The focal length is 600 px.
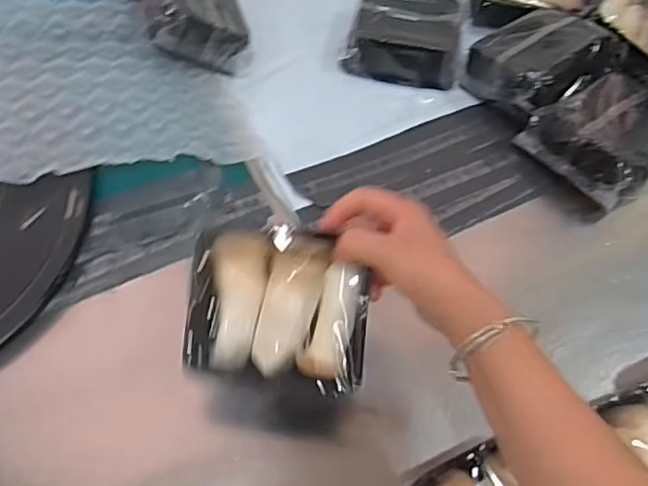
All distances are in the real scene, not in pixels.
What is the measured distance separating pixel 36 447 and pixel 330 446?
25.2cm

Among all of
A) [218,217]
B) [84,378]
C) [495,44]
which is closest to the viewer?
[84,378]

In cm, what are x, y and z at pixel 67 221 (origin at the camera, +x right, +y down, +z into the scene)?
(-24.8, -2.1, 57.1)

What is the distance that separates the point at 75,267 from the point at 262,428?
9.17 inches

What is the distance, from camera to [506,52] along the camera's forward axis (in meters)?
0.66

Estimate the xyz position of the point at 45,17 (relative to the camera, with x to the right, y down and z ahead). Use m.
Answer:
(-0.313, -0.254, 0.648)

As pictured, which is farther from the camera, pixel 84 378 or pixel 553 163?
pixel 553 163

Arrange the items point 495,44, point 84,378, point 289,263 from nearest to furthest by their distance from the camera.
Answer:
point 289,263 → point 84,378 → point 495,44

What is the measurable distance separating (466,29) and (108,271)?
20.83 inches

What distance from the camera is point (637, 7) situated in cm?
75.5

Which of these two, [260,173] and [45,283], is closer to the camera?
[45,283]

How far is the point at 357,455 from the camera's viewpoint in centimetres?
53.4

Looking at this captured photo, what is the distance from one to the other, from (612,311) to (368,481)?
0.31 metres

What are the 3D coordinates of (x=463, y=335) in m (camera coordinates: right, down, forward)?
(0.091, 0.060, 0.405)

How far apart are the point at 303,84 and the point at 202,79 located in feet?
0.40

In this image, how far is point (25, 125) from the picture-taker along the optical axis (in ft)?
1.91

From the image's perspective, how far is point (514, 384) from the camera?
14.97 inches

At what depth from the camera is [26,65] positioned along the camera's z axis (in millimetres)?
620

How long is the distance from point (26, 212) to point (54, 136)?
82 mm

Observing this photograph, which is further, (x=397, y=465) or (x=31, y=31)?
(x=31, y=31)

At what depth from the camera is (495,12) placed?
748 mm

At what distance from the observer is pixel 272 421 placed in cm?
53.4

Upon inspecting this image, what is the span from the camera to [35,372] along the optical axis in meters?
0.54
